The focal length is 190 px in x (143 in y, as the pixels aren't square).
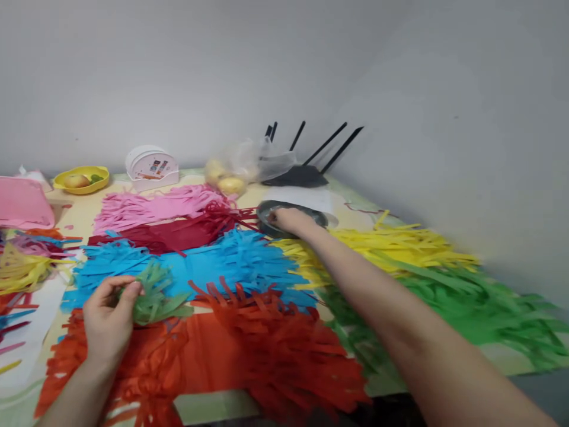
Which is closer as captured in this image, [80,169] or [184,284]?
[184,284]

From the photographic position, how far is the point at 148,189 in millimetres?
530

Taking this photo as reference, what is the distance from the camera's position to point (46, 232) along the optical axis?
10.27 inches

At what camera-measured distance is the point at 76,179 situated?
38.8 cm

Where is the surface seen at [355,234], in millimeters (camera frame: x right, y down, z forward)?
(147, 68, 606)

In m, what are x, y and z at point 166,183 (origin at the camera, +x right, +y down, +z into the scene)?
(-0.365, -0.144, 0.572)

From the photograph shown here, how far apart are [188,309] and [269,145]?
0.59 meters

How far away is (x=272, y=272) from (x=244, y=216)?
21.7 cm

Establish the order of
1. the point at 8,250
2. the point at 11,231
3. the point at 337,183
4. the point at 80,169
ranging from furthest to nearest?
the point at 337,183 → the point at 80,169 → the point at 11,231 → the point at 8,250

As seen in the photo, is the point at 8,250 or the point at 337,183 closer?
the point at 8,250

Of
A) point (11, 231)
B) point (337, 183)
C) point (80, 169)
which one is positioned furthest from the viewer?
point (337, 183)

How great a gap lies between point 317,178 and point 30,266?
2.992 ft

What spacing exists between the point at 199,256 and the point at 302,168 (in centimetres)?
61.6

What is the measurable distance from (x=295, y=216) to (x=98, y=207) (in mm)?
552

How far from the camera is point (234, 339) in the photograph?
311mm

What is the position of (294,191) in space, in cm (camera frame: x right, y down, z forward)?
(2.8, -9.7, 72.2)

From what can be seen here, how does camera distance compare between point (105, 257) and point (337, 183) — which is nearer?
point (105, 257)

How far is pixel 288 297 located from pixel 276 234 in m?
0.19

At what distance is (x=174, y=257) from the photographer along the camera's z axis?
0.37 meters

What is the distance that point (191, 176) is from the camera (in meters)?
0.66

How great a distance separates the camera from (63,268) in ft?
0.80

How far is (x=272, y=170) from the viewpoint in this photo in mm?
684

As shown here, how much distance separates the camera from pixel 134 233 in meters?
0.38
